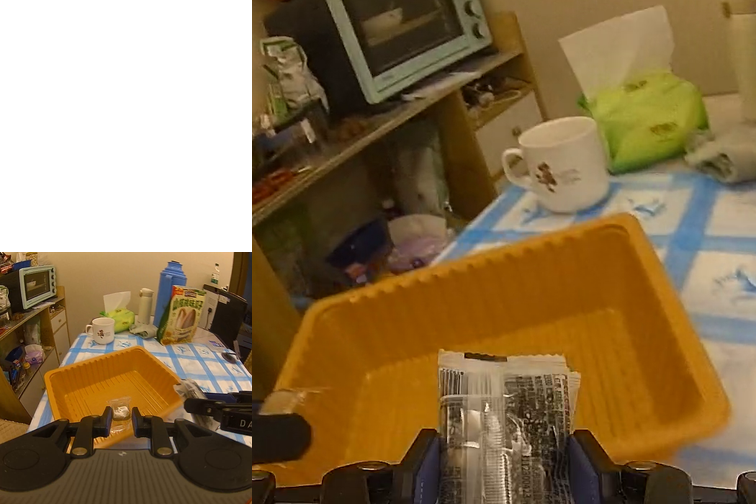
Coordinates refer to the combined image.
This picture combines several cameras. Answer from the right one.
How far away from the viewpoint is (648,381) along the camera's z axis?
330 mm

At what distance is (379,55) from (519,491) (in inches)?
44.41

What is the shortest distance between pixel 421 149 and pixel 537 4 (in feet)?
1.569

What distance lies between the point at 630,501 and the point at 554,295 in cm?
32.3

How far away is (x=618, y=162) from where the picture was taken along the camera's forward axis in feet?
2.002

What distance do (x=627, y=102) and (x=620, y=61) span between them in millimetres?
50

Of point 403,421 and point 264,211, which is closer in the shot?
point 403,421

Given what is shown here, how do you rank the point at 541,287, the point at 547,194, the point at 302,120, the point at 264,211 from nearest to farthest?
1. the point at 541,287
2. the point at 547,194
3. the point at 264,211
4. the point at 302,120

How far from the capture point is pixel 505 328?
0.422 meters

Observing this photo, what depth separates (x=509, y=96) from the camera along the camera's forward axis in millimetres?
1349

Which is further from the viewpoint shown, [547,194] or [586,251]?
[547,194]

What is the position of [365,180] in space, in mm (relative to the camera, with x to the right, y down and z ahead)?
(-380, -202, 1446)

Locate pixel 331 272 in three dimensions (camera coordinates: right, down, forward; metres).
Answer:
(-0.384, 0.041, 1.160)

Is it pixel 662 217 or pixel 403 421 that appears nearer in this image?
pixel 403 421

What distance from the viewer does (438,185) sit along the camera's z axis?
1281mm

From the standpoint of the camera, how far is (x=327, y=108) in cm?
114.6

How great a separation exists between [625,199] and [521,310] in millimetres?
216

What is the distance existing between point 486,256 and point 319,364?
153 millimetres

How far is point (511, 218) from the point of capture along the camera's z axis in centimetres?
61.1

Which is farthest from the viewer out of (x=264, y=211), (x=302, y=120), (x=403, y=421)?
(x=302, y=120)

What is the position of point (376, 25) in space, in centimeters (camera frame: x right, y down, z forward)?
(-27.9, -50.9, 109.7)

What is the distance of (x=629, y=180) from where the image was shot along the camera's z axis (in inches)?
23.53

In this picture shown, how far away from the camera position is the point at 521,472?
130 mm
